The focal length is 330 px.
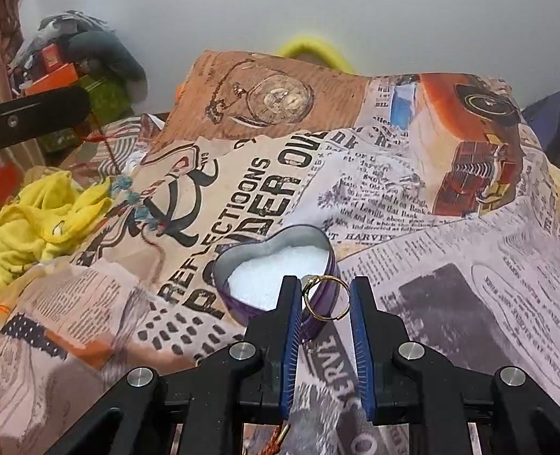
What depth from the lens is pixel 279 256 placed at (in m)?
0.287

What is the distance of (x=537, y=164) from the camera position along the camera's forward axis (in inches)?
14.71

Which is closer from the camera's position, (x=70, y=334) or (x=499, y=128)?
(x=70, y=334)

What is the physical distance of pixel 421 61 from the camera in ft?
3.887

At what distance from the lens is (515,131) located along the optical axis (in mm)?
474

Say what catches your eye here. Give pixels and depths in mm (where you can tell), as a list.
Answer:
- bed [492, 280]: 230 mm
- gold ring [324, 296]
- heart box [276, 270]

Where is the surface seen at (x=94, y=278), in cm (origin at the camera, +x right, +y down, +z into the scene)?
(-17.4, 4.9, 27.3)

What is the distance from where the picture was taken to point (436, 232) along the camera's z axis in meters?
0.294

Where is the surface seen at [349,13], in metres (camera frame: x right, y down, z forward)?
(0.264, -0.874, 1.133)

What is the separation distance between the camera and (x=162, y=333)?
0.820 feet

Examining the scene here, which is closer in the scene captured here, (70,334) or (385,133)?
(70,334)

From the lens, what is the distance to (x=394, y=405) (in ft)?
0.209

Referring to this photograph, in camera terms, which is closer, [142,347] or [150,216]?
[142,347]

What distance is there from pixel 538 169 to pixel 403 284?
1.047ft

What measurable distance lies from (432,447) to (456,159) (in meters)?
0.470

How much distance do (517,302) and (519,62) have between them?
4.587 feet

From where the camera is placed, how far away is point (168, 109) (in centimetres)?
168.8

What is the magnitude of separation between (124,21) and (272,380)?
6.220 ft
